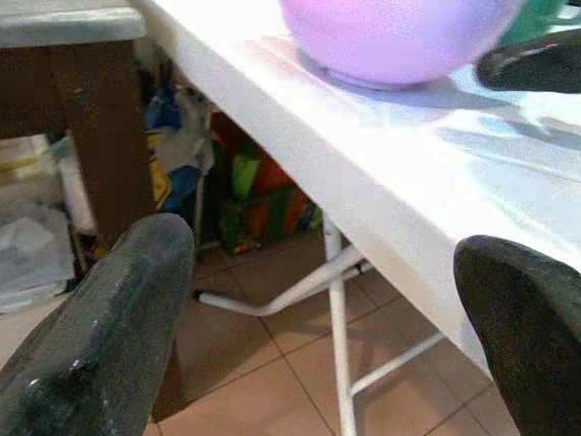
**How far do you reckon the spot at 472,221 is from the spot at 316,427 in centimeters? Spell it out.**
seventy-four centimetres

**Tell me if the spot at 265,384 is beyond 150 centimetres from the camera. True or false?**
false

**Checking: how far is the spot at 104,170 from my camera right now in centimeters? Spell it out.**
thirty-seven centimetres

**What distance separates the spot at 391,408 from the camera in centimeters? Spell it out.**
eighty-two centimetres

**Depth of the spot at 472,221 from the viewer in centimeters? Spell it out.**
fifteen centimetres

**What's the range from the camera to the spot at 289,159 in centimeters? Spell it out.**
twenty-three centimetres

**Estimate how far from the lens the spot at 316,427 is. In centimeters, please. Spell it out.**
seventy-eight centimetres

